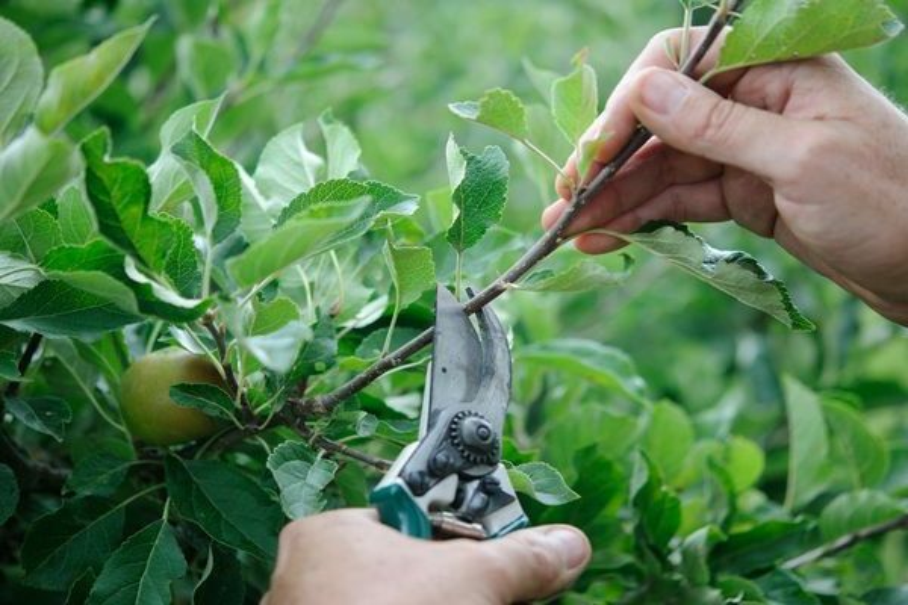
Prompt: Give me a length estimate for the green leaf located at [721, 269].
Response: Estimated 3.3 inches.

